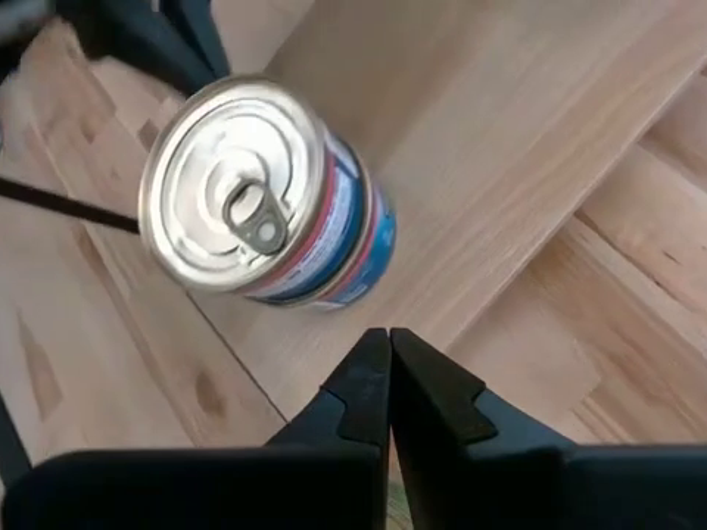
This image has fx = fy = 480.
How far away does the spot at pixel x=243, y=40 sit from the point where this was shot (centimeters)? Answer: Around 37.0 cm
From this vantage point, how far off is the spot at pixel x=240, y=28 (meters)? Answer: Around 0.375 m
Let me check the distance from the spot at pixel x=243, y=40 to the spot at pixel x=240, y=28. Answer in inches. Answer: Around 0.5 in
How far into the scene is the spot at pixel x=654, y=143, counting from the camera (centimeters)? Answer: Around 24.1 cm
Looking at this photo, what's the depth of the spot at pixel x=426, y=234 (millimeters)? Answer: Around 236 mm
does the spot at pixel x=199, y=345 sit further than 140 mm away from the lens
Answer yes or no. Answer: Yes
